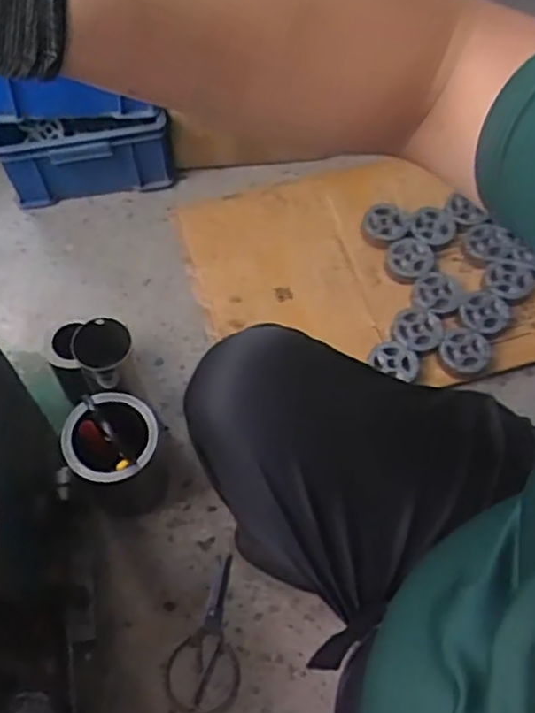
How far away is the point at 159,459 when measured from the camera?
1.017 m

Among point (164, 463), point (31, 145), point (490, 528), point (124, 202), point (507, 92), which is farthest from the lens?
point (124, 202)

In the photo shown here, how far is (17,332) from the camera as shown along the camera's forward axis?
1119mm

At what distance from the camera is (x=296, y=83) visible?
368mm

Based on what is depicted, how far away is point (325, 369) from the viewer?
564 millimetres

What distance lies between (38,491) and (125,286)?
16.76 inches

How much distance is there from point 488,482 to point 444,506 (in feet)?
0.148

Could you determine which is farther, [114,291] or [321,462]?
[114,291]

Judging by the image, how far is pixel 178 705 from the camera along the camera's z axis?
854 mm

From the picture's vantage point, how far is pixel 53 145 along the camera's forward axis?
1.154 meters

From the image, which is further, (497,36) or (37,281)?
(37,281)

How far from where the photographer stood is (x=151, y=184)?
50.64 inches

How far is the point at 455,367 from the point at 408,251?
23.0 centimetres

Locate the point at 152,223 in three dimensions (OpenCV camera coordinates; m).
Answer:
(-0.211, -0.245, 1.240)

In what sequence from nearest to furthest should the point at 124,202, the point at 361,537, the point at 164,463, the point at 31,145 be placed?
the point at 361,537
the point at 164,463
the point at 31,145
the point at 124,202

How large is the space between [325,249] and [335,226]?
0.047 m

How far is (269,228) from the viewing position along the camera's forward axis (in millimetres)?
1216

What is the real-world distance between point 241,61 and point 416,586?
0.344m

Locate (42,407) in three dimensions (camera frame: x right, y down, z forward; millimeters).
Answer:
(-350, 79, 1035)

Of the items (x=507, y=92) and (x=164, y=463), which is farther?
(x=164, y=463)

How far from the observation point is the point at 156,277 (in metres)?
1.193

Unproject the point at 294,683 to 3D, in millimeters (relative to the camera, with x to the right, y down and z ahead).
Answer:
(35, 429, 873)

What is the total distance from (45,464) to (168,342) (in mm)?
296
